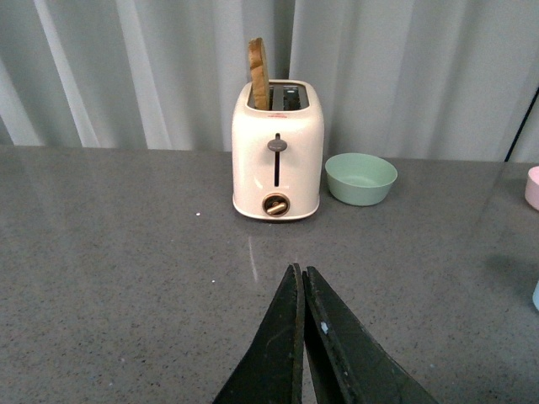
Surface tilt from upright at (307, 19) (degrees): 5
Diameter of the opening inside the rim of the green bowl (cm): 11.9
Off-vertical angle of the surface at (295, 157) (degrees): 1
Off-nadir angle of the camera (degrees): 58
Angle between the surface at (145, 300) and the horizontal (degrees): 0
